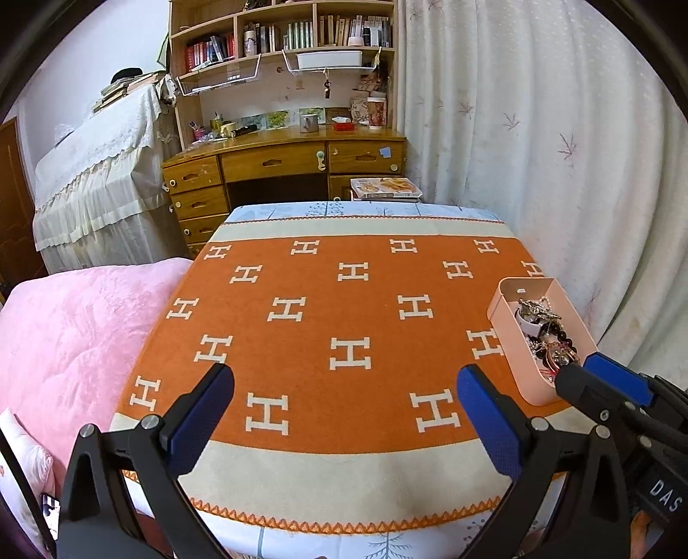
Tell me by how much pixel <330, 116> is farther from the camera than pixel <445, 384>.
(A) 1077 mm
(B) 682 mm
A
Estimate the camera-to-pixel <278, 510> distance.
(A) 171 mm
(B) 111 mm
A
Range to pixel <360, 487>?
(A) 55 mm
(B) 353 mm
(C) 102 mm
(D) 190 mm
D
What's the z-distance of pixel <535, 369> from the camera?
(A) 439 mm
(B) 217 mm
B
